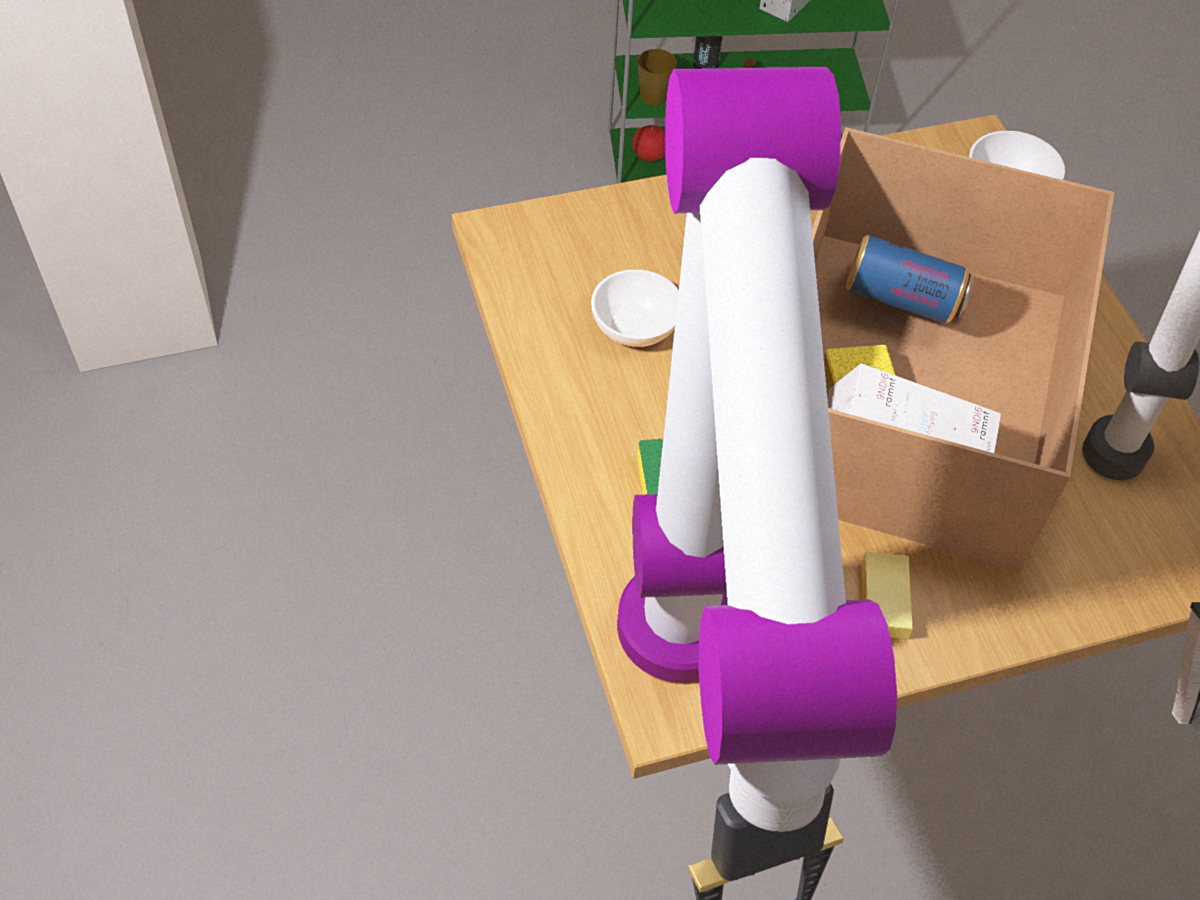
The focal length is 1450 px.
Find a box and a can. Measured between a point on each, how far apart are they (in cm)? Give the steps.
Box: at (889, 589), depth ≈ 144.6 cm
Can: at (907, 279), depth ≈ 158.9 cm
Gap across the image ≈ 32.9 cm
Depth gap = 158.9 - 144.6 = 14.3 cm
Total distance = sqrt(gap across the image^2 + depth gap^2) = sqrt(32.9^2 + 14.3^2) = 35.9 cm
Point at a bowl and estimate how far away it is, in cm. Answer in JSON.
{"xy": [635, 307], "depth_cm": 167.6}
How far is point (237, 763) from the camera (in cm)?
233.9
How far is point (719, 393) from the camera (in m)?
0.902
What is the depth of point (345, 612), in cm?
250.8
